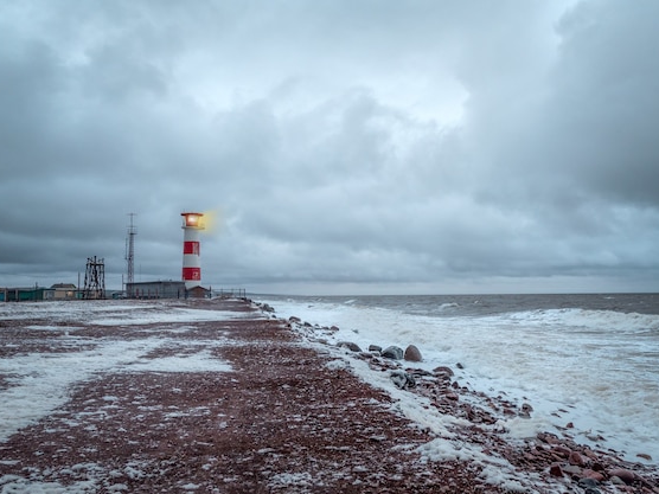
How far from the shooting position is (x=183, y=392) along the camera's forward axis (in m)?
8.03

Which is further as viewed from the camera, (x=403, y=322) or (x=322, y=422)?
(x=403, y=322)

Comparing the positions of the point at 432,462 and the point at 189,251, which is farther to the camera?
the point at 189,251

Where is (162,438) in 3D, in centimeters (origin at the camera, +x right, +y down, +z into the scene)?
(-207, 240, 556)

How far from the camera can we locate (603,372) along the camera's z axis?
12203mm

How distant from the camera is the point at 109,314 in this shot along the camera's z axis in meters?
29.9

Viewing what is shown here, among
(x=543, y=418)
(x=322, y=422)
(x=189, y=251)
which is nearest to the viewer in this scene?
(x=322, y=422)

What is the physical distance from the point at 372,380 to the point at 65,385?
597 cm

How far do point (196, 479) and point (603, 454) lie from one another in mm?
5865

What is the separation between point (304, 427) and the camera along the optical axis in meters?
6.09

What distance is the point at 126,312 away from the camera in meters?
33.1

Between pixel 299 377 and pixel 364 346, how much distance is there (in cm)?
932

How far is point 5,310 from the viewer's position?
31.9 m

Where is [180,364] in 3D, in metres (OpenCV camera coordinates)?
(-3.66, 2.91, 10.99)

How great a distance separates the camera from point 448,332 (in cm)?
2307

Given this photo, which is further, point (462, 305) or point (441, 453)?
point (462, 305)

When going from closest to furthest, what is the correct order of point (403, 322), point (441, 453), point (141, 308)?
point (441, 453), point (403, 322), point (141, 308)

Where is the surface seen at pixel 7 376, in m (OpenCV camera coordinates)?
(-6.45, 2.60, 9.02)

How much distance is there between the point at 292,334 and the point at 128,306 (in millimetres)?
29765

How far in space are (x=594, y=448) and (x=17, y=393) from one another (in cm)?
956

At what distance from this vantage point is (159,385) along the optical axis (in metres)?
8.58

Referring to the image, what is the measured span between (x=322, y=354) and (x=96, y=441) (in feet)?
27.3

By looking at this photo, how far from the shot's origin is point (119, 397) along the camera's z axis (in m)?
7.60
